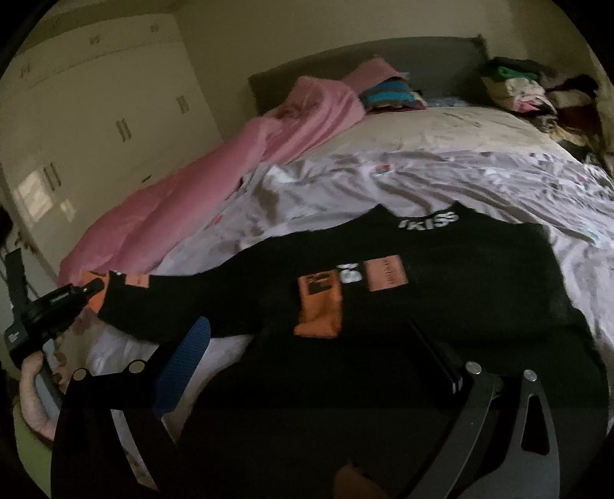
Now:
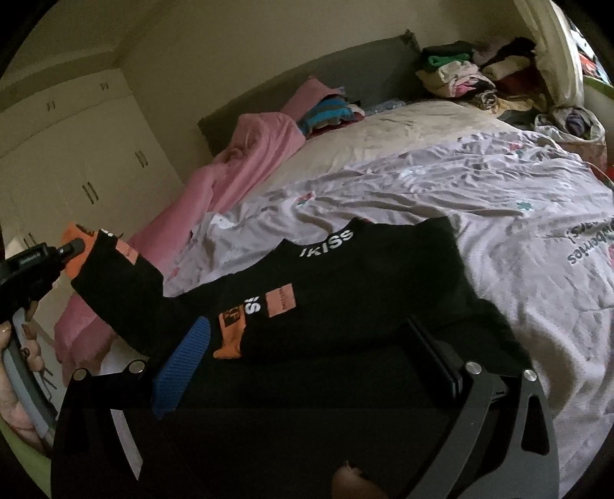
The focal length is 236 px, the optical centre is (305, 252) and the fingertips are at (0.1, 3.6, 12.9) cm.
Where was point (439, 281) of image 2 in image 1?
[547, 284]
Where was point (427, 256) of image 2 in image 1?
[534, 258]
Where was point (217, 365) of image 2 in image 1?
[298, 345]
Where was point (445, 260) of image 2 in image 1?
[548, 265]
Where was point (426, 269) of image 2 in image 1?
[535, 270]
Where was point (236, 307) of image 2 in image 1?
[326, 272]
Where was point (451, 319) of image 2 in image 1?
[556, 322]
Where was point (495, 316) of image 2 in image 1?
[585, 326]
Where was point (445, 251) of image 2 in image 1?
[547, 257]
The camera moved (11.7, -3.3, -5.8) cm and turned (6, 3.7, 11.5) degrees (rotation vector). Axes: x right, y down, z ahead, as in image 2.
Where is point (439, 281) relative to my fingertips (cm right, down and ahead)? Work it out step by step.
Same point in image 1: (547, 284)
Lens distortion: too large to triangulate
Depth by eye ≈ 22.9 cm
Right of the camera ≈ 14.9 cm
Down from the camera ≈ 3.2 cm
Offset = (right, down, depth) - fingertips = (14.9, 3.2, 22.9) - (0.1, 3.6, 12.9) = (14.8, -0.4, 10.0) cm
Between the fingers? no
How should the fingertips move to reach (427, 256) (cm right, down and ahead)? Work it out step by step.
Same point in image 1: (534, 258)
Lens distortion: too large to triangulate
Depth by eye ≈ 26.3 cm
Right of the camera ≈ 15.1 cm
Down from the camera ≈ 0.6 cm
Offset = (right, down, depth) - fingertips = (15.1, 0.6, 26.3) - (0.1, 3.6, 12.9) = (15.0, -3.0, 13.4) cm
Between the fingers? no
